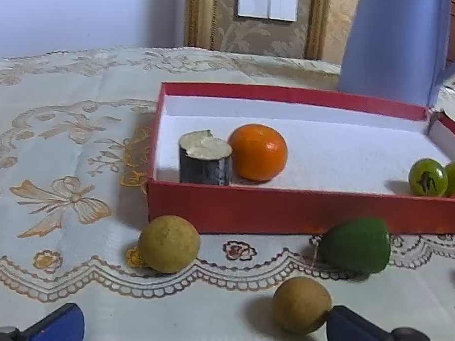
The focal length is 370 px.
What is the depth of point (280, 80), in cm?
49.7
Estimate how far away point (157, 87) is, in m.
0.428
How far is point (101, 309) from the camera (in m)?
0.160
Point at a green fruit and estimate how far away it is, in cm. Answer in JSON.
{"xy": [357, 244], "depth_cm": 18.0}
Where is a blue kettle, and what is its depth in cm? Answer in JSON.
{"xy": [402, 32], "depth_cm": 37.8}
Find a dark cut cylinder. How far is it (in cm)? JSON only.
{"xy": [205, 161], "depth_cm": 21.9}
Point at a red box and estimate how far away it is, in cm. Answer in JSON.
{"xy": [315, 208], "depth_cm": 20.0}
